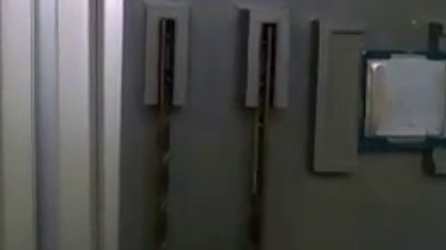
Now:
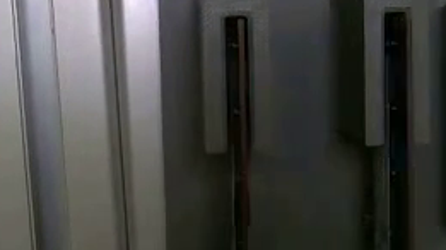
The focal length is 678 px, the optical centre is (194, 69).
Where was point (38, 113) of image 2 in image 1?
[43, 75]
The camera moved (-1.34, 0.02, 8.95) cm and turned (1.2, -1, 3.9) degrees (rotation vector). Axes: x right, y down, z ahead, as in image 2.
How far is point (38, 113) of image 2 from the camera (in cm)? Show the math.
Match in image 1: (43, 75)
Lens distortion: small
With the camera's turn undone = (43, 75) rotated by (-1.2, 1, -3.9) degrees = (57, 99)
Shift in x = 57 - 38 = 19 px
Pixels from centre = 57 - 194 = -137 px
Depth = (focal length * move right - pixels from centre * move ahead) / shift = (678 * (-1.34) - (-137) * 8.95) / 19 = (-908.52 - (-1226.15)) / 19 = 317.63 / 19 = 16.7 cm
